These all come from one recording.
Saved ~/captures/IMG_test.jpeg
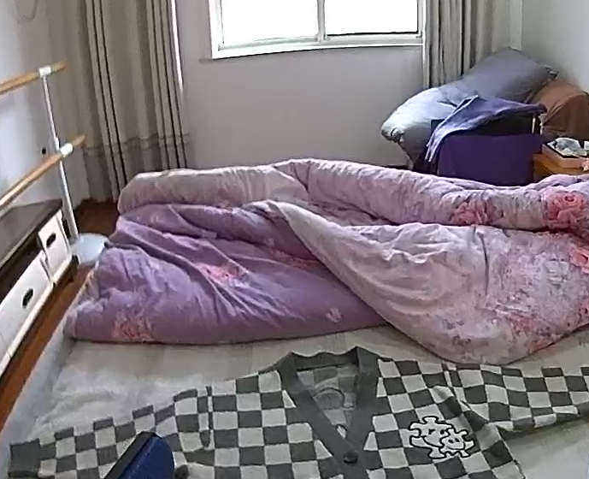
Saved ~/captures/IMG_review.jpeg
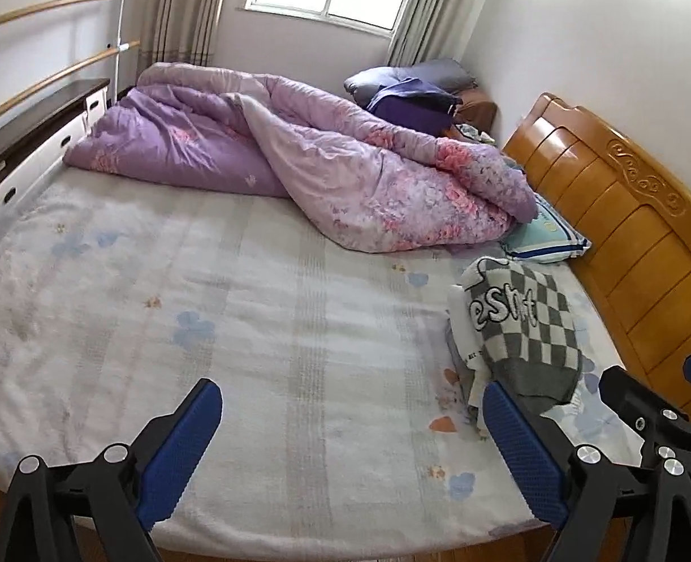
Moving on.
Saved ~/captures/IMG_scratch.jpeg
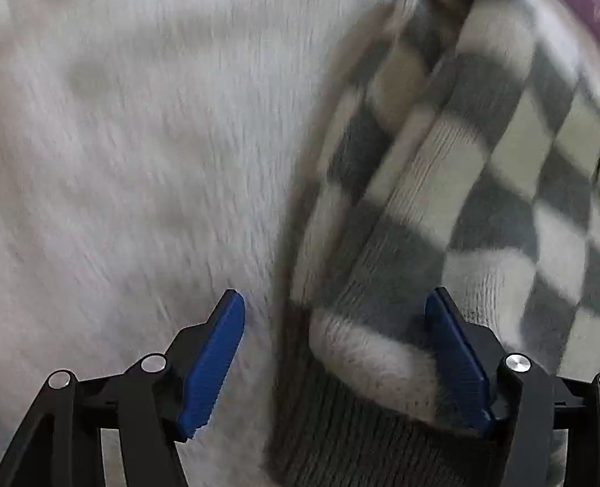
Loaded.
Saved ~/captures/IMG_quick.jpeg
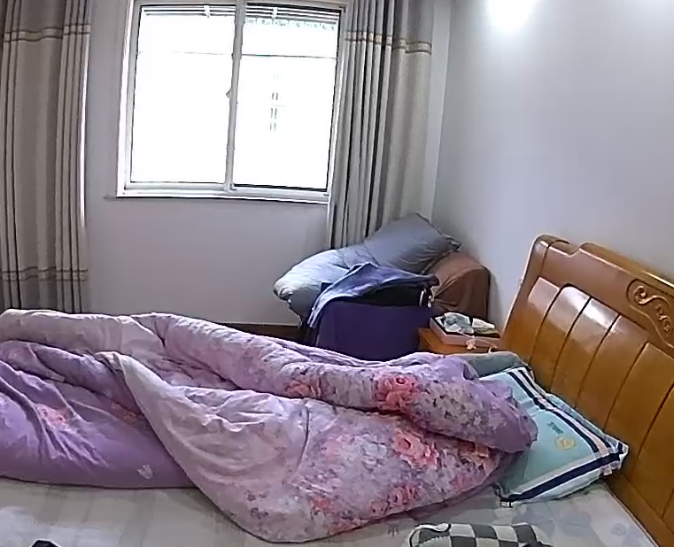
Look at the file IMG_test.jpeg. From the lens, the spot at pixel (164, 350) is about 112 centimetres away.
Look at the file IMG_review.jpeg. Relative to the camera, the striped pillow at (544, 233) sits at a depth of 110 centimetres.
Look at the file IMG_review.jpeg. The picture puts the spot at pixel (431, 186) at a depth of 95 centimetres.
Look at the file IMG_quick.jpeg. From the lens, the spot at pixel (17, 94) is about 283 centimetres away.
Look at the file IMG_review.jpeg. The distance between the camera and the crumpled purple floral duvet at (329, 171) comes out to 91 centimetres.
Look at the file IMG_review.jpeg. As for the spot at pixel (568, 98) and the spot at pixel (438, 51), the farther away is the spot at pixel (438, 51).
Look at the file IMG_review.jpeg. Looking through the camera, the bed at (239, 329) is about 61 centimetres away.
